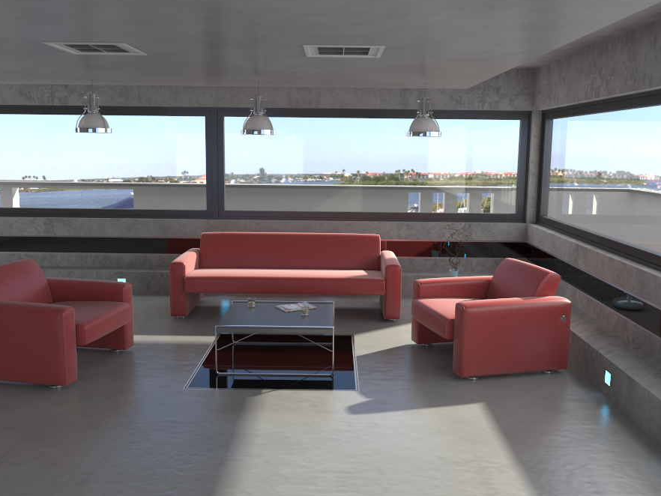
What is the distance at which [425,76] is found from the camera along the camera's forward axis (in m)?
6.40

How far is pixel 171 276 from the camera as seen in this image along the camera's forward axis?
7.44m

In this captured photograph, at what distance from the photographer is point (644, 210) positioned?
5958mm

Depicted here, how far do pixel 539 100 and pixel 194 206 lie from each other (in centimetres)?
476

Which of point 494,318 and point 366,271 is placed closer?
point 494,318

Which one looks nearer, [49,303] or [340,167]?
[49,303]

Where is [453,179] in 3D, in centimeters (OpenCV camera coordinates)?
(167, -93, 902)

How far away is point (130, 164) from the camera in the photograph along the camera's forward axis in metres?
9.02

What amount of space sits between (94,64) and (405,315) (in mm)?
4319

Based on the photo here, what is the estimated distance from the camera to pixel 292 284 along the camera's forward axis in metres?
7.36

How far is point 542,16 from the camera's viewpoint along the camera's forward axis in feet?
11.4

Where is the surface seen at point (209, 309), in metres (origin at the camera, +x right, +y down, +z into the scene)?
(-1.46, 0.74, 8.04)

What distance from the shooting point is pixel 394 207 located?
908 centimetres

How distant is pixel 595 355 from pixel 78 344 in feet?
14.1

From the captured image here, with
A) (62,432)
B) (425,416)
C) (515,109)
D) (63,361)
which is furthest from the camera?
(515,109)

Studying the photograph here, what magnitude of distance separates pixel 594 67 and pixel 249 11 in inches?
176

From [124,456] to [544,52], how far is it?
3977 millimetres

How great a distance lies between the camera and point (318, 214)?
29.7ft

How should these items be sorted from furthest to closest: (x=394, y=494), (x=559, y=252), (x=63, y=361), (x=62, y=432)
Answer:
(x=559, y=252) > (x=63, y=361) > (x=62, y=432) > (x=394, y=494)

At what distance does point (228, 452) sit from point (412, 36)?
114 inches

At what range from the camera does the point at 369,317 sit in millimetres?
7730

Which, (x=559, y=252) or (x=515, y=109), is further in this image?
(x=515, y=109)

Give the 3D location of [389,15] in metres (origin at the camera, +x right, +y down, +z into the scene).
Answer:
(0.31, -1.23, 3.50)
